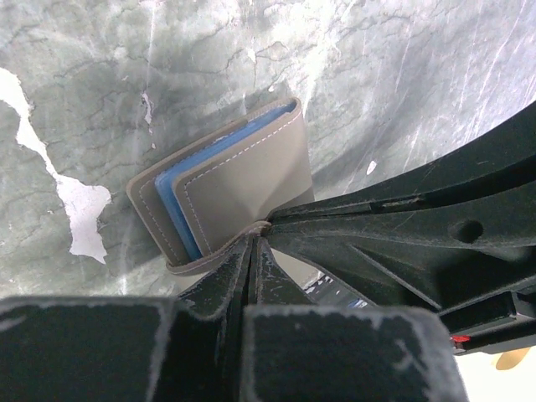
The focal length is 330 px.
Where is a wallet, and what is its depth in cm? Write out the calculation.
Position in the image: (246, 171)
Endpoints: (148, 231), (305, 142)
Size in pixels = sqrt((305 - 148)^2 + (231 - 142)^2) = 180 px
True size: about 7.7 cm
Distance = focal length * true size / size in pixels = 330 * 7.7 / 180 = 14.1 cm
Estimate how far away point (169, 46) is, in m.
0.112
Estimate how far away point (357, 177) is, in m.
0.219
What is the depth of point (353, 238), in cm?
13.5
